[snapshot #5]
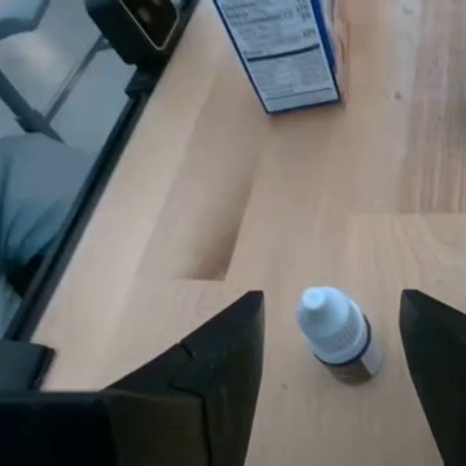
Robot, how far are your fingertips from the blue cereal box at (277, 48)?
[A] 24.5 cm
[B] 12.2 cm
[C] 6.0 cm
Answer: B
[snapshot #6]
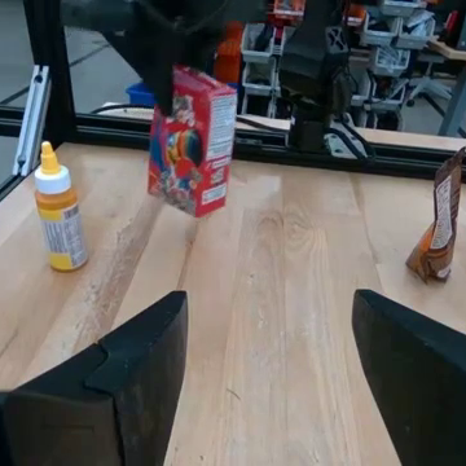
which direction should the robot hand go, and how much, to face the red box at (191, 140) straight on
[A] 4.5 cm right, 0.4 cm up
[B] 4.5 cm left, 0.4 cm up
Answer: B
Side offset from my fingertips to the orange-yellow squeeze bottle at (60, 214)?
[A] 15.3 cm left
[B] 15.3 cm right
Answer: A
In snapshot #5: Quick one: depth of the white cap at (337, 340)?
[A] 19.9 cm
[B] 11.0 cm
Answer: B
